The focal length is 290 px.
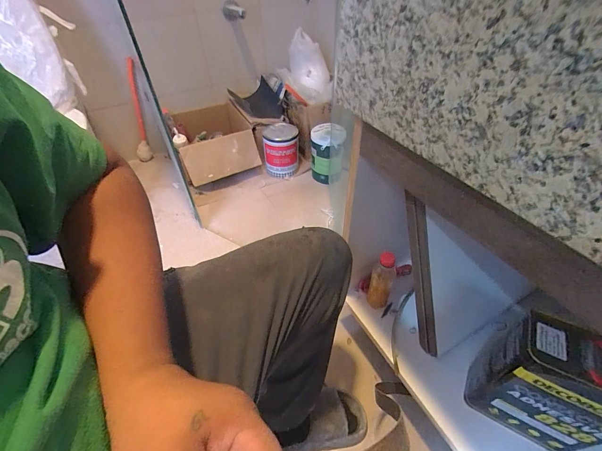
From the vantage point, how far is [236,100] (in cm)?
135.2

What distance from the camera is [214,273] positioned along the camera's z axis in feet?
1.316

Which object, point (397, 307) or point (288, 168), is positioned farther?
point (288, 168)

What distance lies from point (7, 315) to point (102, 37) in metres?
1.335

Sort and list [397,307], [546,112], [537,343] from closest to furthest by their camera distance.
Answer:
[546,112] < [537,343] < [397,307]

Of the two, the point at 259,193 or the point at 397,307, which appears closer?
the point at 397,307

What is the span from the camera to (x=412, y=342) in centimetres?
66.5

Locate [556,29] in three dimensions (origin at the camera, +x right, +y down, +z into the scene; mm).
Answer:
(158, -121, 181)

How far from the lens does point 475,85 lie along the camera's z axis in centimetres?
23.6

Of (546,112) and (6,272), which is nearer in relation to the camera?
(6,272)

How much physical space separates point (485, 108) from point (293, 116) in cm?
123.5

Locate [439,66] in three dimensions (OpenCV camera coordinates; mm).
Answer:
(121, -138, 255)

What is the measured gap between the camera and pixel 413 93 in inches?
11.40

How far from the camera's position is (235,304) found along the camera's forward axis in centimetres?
36.6

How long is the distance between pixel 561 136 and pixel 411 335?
57.4 centimetres

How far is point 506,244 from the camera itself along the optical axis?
0.290 metres

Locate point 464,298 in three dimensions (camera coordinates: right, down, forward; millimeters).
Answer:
(323, 144, 581)

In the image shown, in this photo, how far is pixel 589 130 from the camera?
0.185 meters

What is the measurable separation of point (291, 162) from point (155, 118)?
26.12 inches

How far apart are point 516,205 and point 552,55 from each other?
10.8 cm

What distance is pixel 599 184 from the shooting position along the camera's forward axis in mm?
191

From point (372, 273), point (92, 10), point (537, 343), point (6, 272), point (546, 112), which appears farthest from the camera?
point (92, 10)

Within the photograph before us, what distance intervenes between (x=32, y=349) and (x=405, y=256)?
2.373 ft
